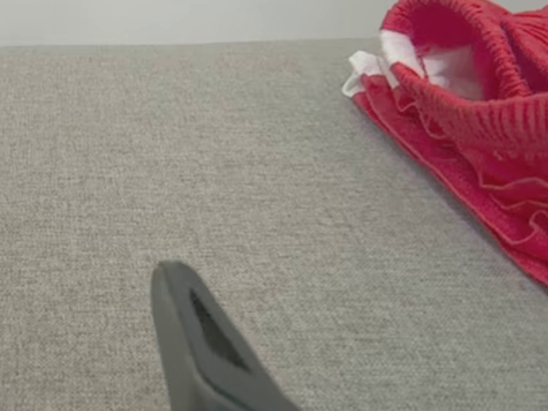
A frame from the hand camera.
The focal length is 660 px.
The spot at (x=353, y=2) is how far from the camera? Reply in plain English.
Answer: Roughly 56.0 cm.
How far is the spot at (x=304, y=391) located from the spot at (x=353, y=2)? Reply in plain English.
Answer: I get 44.7 cm.
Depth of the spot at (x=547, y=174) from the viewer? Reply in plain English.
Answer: It's about 21.5 cm away.
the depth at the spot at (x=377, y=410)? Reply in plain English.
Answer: Depth: 16.2 cm.
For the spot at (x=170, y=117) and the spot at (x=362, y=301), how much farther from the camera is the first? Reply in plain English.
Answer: My estimate is 7.3 cm.
